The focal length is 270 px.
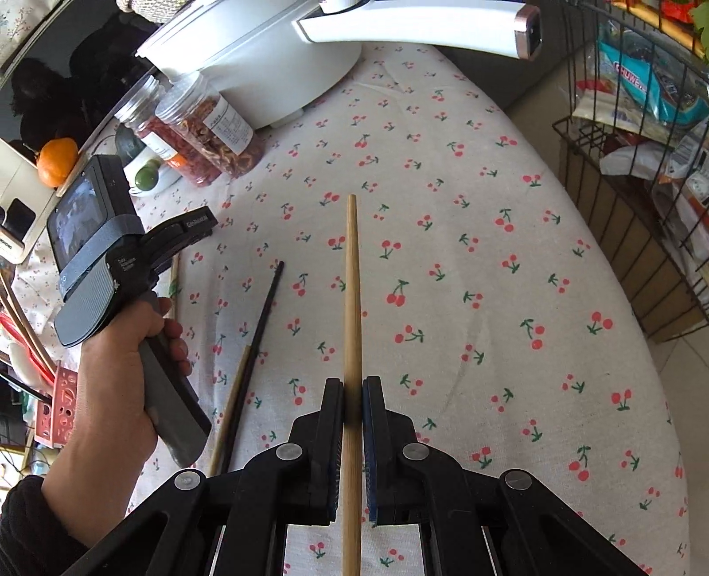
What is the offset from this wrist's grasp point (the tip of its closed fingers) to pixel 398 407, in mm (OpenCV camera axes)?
(23, 26, 50)

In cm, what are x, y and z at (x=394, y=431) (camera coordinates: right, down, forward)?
(1.1, 3.8, 8.7)

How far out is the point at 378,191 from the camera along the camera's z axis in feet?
0.800

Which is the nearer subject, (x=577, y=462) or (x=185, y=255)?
(x=577, y=462)

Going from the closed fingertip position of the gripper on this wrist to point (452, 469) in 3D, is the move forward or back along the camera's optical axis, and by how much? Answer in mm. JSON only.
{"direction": "back", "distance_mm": 60}

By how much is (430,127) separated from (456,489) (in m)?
0.268

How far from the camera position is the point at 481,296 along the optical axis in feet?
0.601

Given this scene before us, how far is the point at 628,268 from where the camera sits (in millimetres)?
308

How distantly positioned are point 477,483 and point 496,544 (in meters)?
0.018

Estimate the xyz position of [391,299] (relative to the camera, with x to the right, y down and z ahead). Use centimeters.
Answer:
(2.3, 0.1, 20.7)

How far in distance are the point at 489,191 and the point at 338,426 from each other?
0.616 ft

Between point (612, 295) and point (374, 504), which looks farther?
point (612, 295)

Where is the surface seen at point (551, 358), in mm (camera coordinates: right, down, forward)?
(105, 32, 152)

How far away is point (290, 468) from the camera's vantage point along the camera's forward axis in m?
0.072

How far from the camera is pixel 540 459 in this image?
0.135 metres

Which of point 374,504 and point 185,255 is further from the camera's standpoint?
point 185,255

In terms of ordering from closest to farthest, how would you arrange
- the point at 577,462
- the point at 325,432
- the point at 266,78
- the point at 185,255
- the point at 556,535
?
the point at 556,535 < the point at 325,432 < the point at 577,462 < the point at 266,78 < the point at 185,255

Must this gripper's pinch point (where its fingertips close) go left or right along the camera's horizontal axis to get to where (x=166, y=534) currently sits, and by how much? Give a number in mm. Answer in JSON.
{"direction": "left", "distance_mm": 39}

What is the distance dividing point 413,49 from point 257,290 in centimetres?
32.5

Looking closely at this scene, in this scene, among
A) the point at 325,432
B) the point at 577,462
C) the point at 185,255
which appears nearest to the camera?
the point at 325,432

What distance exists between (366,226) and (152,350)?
16.8 centimetres

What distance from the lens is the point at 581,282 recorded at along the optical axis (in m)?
0.158

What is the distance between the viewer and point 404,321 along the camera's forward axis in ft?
0.649

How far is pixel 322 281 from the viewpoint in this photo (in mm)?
233

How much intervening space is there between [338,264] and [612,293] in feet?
0.602

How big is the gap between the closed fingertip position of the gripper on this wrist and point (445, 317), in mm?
82

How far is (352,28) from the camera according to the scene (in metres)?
0.200
